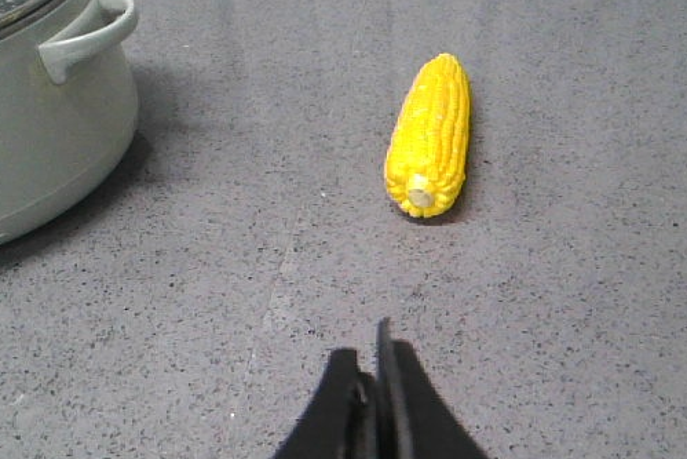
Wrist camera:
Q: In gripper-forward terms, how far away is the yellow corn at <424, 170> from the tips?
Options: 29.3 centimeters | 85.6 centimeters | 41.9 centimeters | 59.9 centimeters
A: 29.3 centimeters
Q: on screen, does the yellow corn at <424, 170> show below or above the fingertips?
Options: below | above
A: above
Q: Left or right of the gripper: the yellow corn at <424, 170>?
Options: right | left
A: right
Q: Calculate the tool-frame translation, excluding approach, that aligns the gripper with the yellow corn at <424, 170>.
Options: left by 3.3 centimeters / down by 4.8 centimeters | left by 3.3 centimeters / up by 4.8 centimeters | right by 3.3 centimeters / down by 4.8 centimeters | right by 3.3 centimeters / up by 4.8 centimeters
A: right by 3.3 centimeters / down by 4.8 centimeters
